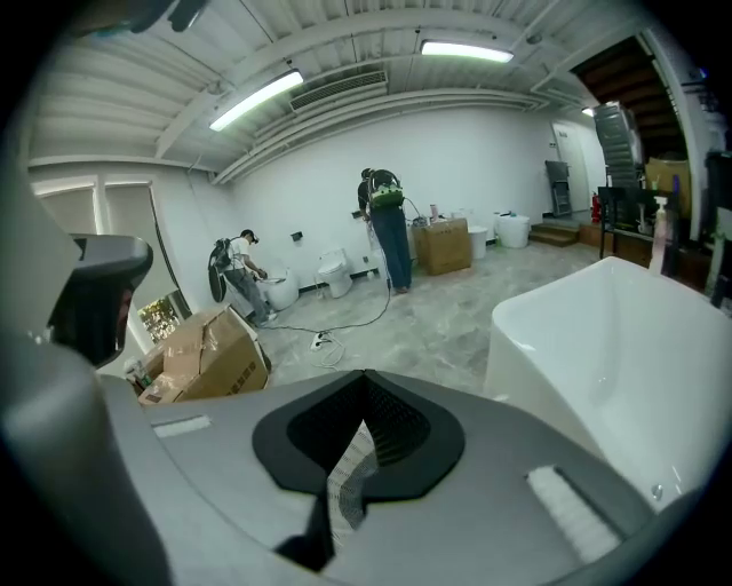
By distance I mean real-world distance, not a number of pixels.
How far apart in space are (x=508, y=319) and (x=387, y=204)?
149.8cm

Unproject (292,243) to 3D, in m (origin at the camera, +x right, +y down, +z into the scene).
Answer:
(-1.324, -0.747, 2.829)

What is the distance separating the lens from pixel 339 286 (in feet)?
7.853

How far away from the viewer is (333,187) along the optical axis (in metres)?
2.495

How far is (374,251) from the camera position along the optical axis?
2.466 m

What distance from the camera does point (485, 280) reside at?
160.0cm

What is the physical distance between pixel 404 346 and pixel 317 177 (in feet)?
8.962

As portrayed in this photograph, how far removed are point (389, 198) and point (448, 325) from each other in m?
1.211

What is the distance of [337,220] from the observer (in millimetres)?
2677

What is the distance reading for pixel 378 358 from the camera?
3.640 ft

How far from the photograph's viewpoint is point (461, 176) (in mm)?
2286

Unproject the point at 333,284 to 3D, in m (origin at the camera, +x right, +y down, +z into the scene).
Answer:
(-0.478, -0.021, 2.354)

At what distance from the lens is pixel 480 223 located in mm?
2526

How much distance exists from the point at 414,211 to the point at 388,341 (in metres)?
2.132

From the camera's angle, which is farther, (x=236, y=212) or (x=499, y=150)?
(x=236, y=212)

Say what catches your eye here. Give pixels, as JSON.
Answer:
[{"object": "bathtub", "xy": [618, 345]}]

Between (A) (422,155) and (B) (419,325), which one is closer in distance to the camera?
(B) (419,325)

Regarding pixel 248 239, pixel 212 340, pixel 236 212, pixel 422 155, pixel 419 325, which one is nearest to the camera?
pixel 212 340
